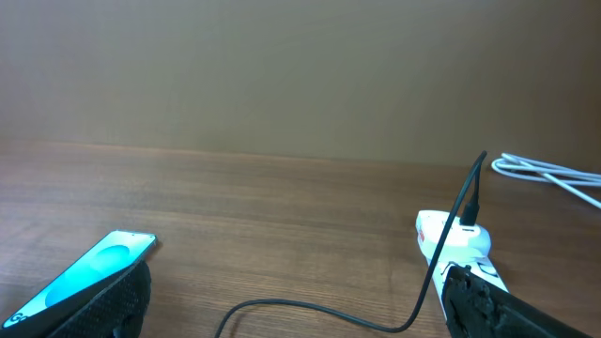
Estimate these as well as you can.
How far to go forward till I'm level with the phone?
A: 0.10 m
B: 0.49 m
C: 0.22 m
C
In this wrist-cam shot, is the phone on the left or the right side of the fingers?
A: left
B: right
A
